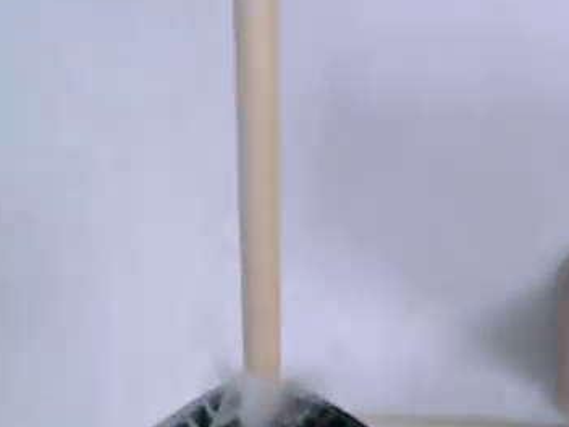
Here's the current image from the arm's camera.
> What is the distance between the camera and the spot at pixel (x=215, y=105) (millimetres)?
Approx. 358 millimetres.
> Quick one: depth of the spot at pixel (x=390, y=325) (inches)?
Approx. 12.4 inches.
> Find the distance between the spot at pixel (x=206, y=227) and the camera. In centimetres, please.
Approx. 34.1 centimetres.
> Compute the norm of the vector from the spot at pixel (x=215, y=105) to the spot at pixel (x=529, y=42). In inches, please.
Approx. 5.8 inches.
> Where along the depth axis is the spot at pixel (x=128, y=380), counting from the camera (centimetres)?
Approx. 32.8 centimetres.
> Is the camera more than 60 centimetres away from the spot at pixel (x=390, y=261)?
Nope.
